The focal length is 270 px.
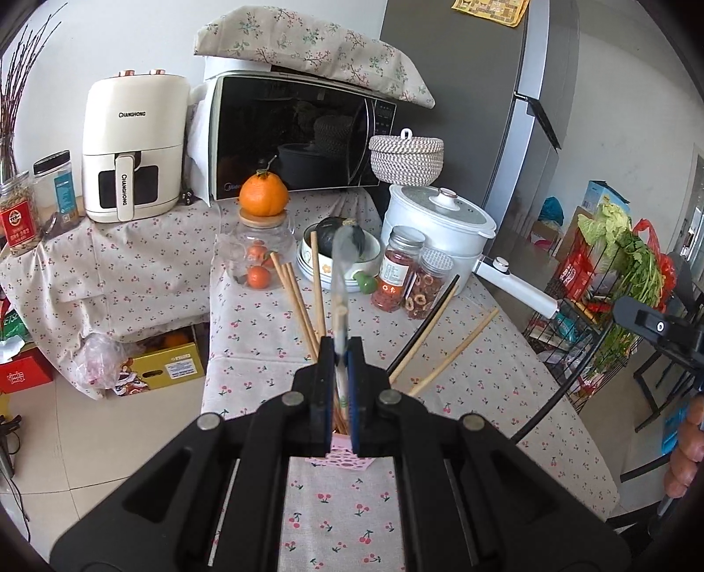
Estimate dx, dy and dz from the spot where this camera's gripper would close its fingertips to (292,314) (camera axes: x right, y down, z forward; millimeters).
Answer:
(-76, 26, 304)

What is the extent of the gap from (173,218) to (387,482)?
573 millimetres

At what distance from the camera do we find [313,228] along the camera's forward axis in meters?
0.511

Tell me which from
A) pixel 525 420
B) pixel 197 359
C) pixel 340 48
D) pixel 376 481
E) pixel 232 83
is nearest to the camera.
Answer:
pixel 376 481

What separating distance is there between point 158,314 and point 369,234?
48.9 cm

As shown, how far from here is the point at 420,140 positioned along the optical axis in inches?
18.91

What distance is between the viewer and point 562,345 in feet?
1.578

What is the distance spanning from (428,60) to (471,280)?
0.700 meters

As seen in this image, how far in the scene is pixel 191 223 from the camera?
49.2cm

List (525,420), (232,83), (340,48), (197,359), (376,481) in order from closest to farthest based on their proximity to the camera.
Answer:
(376,481), (525,420), (232,83), (340,48), (197,359)

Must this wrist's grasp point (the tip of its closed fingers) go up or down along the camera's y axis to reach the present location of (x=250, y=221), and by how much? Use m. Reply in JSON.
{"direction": "up", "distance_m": 0.125}

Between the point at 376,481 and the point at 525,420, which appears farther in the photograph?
the point at 525,420

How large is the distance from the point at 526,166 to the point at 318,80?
0.590m

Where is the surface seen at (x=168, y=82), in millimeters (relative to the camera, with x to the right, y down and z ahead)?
(-313, -355, 321)

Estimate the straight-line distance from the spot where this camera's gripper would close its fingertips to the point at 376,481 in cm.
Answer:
22.6

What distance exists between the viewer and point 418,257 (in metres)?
0.432

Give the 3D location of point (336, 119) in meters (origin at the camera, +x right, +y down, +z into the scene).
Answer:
(-0.008, -0.350, 0.528)

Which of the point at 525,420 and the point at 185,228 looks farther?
the point at 185,228

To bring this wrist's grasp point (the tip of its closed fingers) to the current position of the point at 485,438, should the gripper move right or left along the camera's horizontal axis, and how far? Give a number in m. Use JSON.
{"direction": "right", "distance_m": 0.039}

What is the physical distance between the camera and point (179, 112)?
0.392 meters

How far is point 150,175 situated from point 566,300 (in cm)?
92.3

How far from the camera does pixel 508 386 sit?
0.371 m

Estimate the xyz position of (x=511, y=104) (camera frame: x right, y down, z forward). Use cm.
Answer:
(45.4, -45.6, 50.1)

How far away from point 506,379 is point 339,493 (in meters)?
0.338

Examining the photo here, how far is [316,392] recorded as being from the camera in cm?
8.2

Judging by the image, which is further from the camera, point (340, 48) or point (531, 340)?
point (531, 340)

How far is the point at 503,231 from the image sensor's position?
693 mm
